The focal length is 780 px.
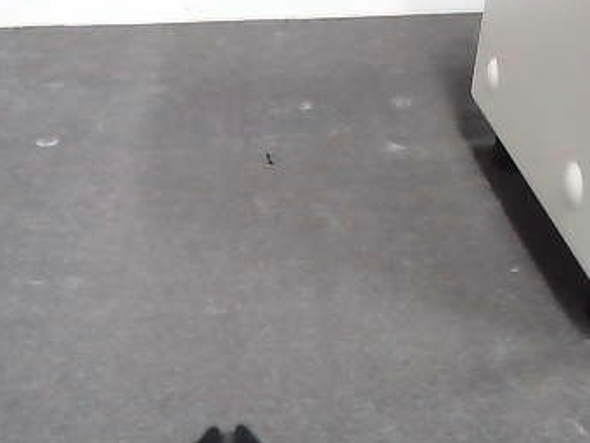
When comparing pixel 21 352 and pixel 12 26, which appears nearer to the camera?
pixel 21 352

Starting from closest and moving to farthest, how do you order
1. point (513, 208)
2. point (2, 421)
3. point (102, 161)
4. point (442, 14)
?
point (2, 421) < point (513, 208) < point (102, 161) < point (442, 14)

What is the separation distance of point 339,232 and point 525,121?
4.02 inches

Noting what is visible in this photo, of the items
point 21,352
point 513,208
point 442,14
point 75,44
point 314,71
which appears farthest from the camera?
point 442,14

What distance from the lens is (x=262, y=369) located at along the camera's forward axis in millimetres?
315

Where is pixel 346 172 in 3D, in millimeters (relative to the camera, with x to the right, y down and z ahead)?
(30, -29, 464)

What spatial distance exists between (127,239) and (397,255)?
0.136m

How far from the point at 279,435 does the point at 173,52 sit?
43.2 centimetres

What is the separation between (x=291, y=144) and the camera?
49.8cm

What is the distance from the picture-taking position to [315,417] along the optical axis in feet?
0.958

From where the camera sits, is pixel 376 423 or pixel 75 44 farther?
pixel 75 44

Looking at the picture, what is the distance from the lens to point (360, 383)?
1.012 feet

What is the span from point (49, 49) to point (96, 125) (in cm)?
17.4

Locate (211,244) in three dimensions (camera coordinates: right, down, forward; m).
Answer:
(-0.042, 0.012, 0.395)

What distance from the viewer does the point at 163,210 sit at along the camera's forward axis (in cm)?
42.5

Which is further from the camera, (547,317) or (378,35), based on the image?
(378,35)

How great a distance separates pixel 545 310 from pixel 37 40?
504 mm

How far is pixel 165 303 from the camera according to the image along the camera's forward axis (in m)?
0.351

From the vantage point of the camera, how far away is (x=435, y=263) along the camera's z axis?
15.01 inches

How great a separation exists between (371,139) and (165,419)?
0.266m

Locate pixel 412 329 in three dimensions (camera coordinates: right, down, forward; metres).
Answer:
(0.050, 0.046, 0.339)

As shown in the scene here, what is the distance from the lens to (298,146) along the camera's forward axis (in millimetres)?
495

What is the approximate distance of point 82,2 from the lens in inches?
27.20
